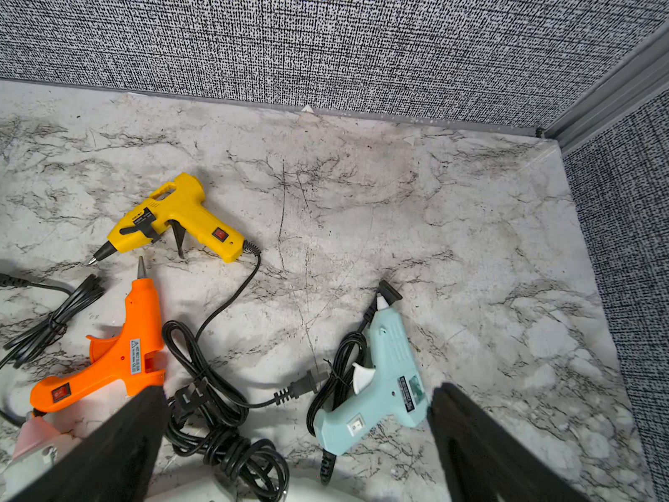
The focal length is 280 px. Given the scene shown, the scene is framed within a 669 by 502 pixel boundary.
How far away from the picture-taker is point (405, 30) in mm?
335

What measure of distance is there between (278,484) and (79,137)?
428mm

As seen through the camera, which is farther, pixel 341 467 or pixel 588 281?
pixel 588 281

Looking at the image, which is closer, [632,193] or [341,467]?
[341,467]

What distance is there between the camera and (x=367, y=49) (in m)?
0.35

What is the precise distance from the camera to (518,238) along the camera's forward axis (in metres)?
0.39

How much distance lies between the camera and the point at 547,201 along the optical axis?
413 millimetres

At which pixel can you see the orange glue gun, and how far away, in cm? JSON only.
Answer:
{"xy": [134, 347], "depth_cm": 24.5}

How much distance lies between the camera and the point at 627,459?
0.33m

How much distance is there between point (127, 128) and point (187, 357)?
28.2 cm

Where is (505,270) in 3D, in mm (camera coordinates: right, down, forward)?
(202, 22, 368)

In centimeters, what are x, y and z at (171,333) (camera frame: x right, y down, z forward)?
(-16.4, 7.7, 26.4)

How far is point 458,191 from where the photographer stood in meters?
0.39

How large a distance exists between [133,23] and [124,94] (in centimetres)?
8.6

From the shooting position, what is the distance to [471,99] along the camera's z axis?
0.42 metres

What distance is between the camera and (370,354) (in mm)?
301

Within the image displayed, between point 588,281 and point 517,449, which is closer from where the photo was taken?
point 517,449

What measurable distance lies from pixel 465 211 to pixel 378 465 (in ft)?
0.95
